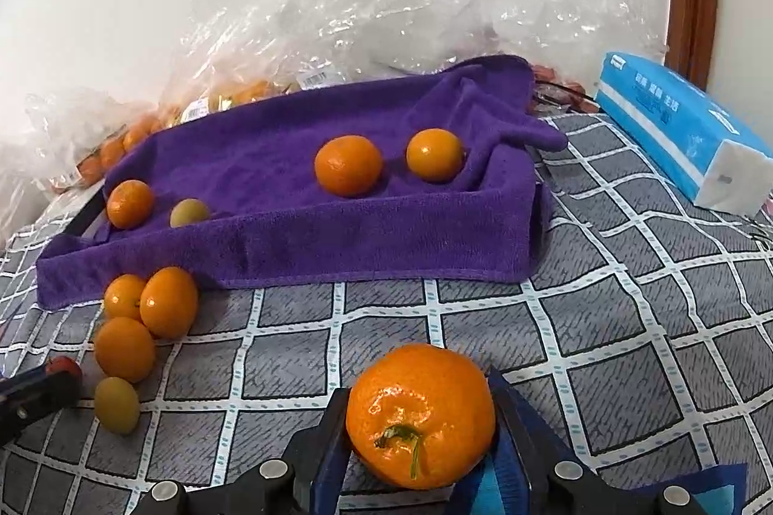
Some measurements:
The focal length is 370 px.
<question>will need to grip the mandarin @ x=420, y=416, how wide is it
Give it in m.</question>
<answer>Approximately 0.040 m.</answer>
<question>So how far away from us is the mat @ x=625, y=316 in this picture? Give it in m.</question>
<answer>0.133 m, roughly.</answer>
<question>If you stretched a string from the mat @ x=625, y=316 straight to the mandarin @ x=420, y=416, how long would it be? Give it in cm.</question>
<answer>Around 9.5 cm, point to point.</answer>
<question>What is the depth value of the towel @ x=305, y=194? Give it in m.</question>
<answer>0.218 m from the camera.</answer>
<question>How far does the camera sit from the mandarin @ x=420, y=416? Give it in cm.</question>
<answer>About 8.8 cm from the camera.</answer>
